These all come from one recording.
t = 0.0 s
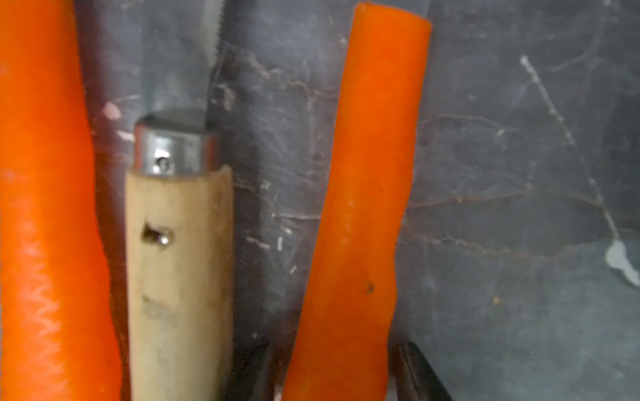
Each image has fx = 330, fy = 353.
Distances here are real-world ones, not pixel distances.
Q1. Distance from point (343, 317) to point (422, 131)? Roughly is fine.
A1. 4 cm

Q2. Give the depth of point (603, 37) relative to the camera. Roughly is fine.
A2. 7 cm

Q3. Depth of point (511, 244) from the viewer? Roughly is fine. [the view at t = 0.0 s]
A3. 8 cm

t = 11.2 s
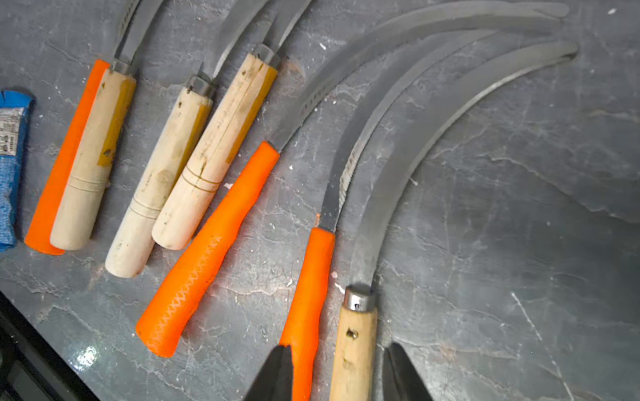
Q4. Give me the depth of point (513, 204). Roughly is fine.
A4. 16 cm

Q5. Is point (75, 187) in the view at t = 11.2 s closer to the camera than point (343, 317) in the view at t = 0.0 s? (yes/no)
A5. no

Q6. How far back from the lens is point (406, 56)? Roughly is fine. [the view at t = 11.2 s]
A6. 18 cm

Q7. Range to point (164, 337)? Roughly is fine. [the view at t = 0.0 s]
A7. 7 cm

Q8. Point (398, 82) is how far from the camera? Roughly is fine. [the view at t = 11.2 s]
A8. 18 cm

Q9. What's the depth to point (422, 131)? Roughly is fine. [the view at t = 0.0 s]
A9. 8 cm

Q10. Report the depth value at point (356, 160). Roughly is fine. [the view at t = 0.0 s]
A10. 7 cm

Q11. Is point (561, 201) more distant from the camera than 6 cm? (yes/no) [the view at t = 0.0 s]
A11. yes

